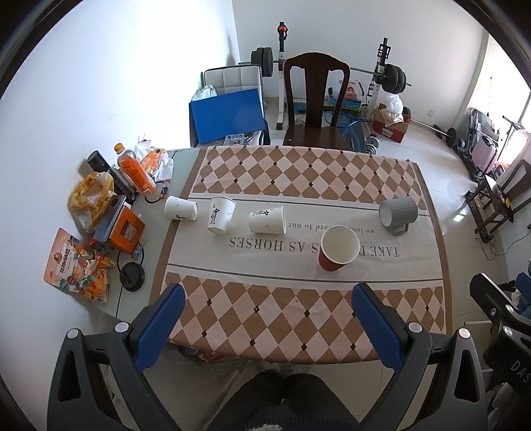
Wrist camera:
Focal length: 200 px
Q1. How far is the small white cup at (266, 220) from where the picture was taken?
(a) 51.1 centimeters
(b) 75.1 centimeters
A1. a

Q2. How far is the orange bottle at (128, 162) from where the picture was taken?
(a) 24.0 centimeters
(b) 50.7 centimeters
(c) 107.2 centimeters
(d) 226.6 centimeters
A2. b

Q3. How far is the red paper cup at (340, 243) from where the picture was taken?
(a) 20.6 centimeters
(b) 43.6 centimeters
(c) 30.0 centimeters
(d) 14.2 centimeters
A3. b

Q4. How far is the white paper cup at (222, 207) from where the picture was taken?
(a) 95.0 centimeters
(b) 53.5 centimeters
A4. b

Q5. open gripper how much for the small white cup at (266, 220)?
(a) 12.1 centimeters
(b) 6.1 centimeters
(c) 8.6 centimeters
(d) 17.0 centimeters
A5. b

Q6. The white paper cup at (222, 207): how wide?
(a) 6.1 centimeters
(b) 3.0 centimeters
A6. a

